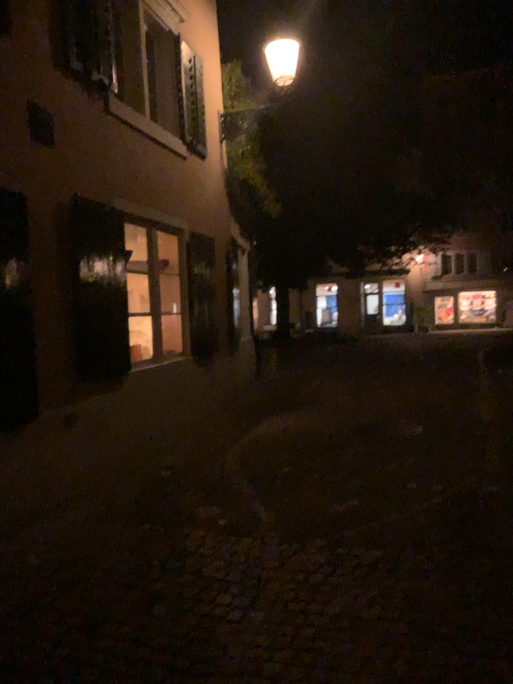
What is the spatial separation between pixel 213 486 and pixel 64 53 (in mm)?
3590

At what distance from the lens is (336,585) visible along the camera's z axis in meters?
2.89

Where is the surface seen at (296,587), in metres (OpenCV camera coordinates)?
(0.21, 1.28, 2.90)

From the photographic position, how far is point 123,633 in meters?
2.58

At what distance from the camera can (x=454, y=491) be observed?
13.4 ft

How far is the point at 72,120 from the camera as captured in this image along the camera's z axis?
457 cm

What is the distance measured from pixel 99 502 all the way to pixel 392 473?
227cm

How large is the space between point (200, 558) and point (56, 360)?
1.85 m

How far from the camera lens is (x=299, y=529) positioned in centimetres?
360

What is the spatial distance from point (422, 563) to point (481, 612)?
0.50 m

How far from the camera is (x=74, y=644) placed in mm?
2516

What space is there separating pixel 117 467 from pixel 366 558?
236 centimetres

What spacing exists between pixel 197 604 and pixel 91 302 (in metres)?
2.69

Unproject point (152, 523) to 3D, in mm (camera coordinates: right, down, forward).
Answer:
(-672, 1234, 3738)

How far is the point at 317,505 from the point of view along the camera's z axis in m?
3.98

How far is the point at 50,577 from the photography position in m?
3.09

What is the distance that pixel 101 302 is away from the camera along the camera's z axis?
4840mm

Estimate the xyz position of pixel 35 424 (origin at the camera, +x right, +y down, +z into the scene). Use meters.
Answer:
(-1.54, 0.63, 4.00)
